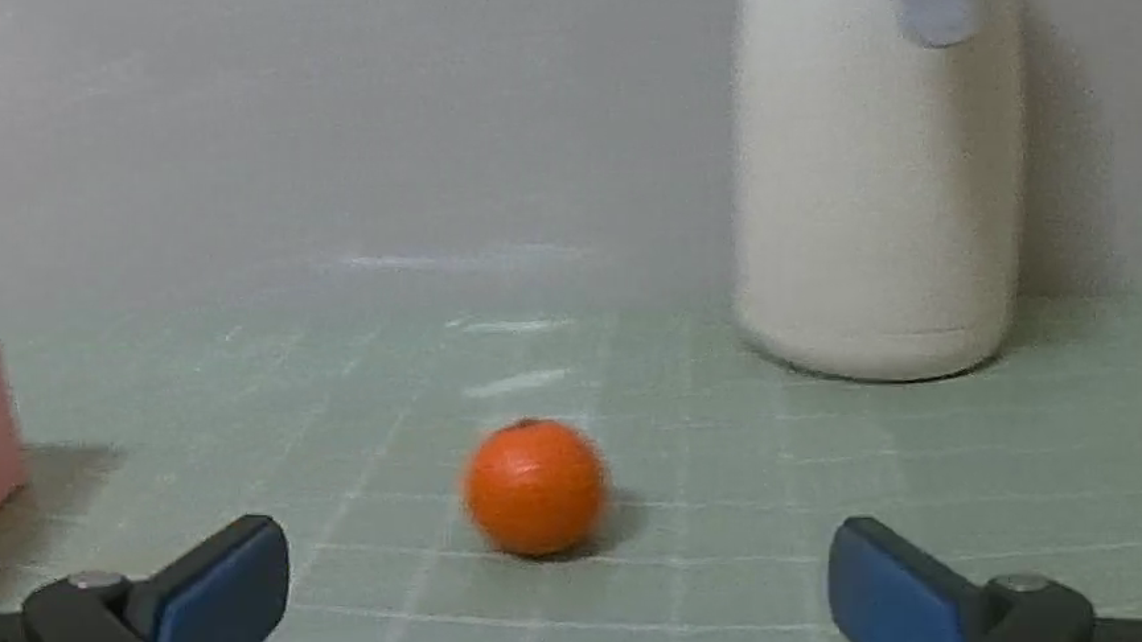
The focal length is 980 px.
Would the tall white jug appear on the left or right if this photo were shown unmirrored?
right
Does the tall white jug sit sideways between the orange fruit at pixel (530, 482) and the image's left edge?
no
If both were equally far from the lens, would the tall white jug block more of the view behind it than the orange fruit at pixel (530, 482)?
yes
If the length of the orange fruit at pixel (530, 482) is found by multiplying the length of the tall white jug by some factor, would a factor smaller than 1 be wrong?
no
